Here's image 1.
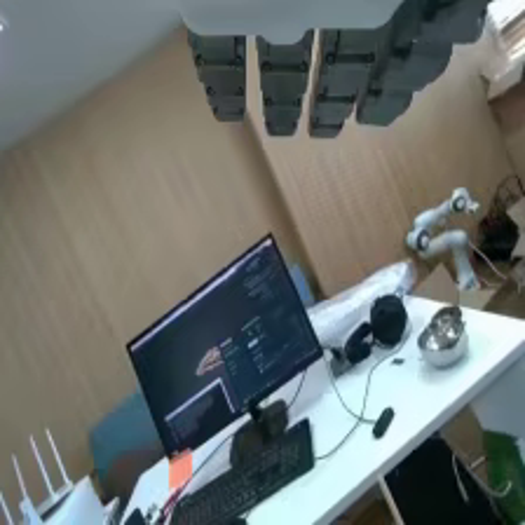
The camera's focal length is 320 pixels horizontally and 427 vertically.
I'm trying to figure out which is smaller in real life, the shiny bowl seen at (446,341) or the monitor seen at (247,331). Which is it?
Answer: The shiny bowl.
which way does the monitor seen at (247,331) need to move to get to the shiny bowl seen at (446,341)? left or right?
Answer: Right.
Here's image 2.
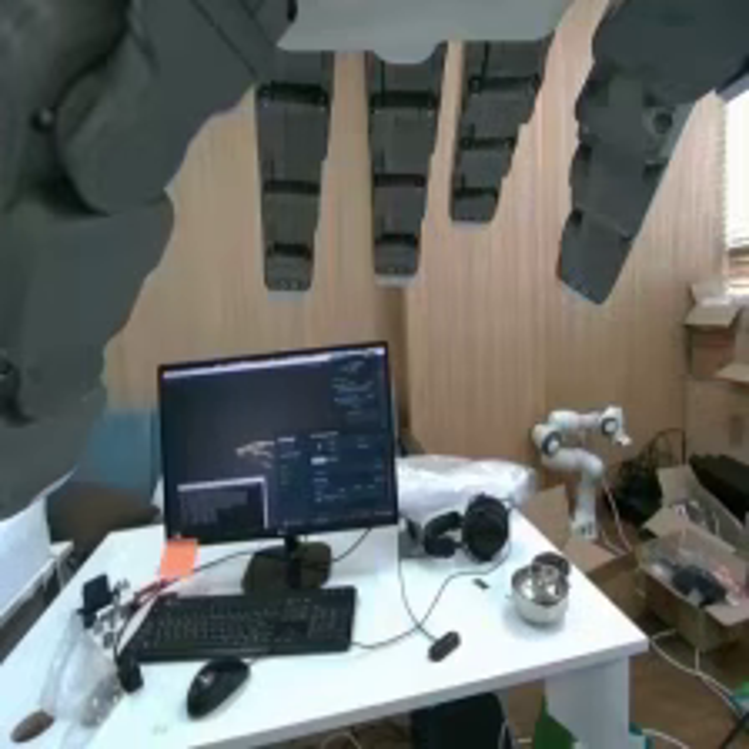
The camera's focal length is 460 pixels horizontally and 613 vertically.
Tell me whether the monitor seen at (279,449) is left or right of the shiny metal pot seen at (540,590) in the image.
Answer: Left.
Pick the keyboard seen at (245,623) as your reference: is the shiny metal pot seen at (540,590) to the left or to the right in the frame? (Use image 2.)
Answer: Right.
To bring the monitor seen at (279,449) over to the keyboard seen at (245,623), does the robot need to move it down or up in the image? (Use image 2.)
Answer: Down.
